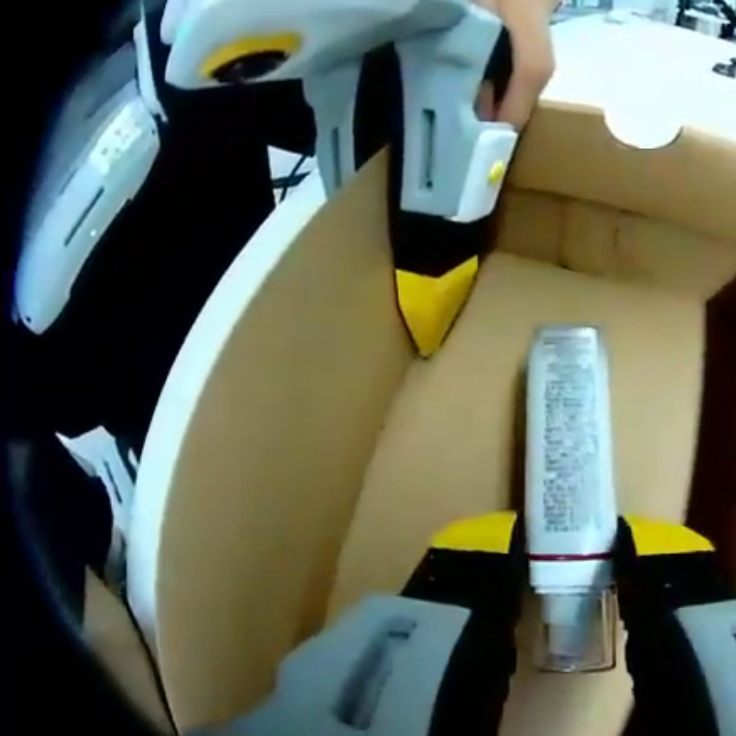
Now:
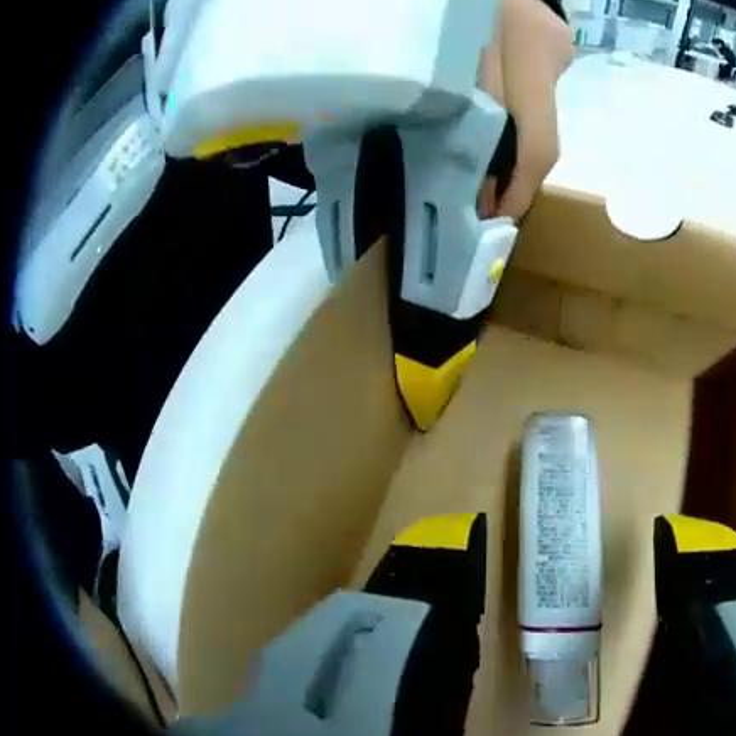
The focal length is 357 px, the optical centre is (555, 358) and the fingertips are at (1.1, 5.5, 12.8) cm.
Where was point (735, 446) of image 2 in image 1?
out of view
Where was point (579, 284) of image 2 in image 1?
[582, 198]
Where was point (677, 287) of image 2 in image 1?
[681, 199]
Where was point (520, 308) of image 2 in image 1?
[525, 230]
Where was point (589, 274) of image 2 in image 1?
[591, 187]
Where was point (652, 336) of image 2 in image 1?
[659, 255]
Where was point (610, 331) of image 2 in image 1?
[616, 251]
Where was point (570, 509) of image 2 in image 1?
[579, 421]
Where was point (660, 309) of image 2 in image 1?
[666, 224]
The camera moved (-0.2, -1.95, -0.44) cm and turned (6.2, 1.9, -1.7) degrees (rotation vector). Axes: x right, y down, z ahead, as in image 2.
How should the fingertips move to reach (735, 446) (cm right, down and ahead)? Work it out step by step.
In image 1: out of view, so can't triangulate
Estimated depth ≈ 15.1 cm
Right of the camera ≈ 8.6 cm
Down from the camera ≈ 4.2 cm
From the fingertips = (right, down, depth) − fingertips = (8.6, 4.2, 15.1) − (1.1, 5.5, 12.8) = (7.5, -1.3, 2.3) cm
Would closing now pinch that exact spot? no
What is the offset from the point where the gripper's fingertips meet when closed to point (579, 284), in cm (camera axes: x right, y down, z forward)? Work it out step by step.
In image 1: (582, 198)
Lens distortion: too large to triangulate
Estimated depth ≈ 15.1 cm
Right of the camera = (x − centre x) × depth ÷ focal length = (579 − 555) × 15.1 ÷ 357 = 1.0 cm
Down from the camera = (y − centre y) × depth ÷ focal length = (284 − 358) × 15.1 ÷ 357 = -3.1 cm
From the fingertips = (right, down, depth) − fingertips = (1.0, -3.1, 15.1) − (1.1, 5.5, 12.8) = (-0.1, -8.6, 2.3) cm
Would closing now pinch that exact spot? no
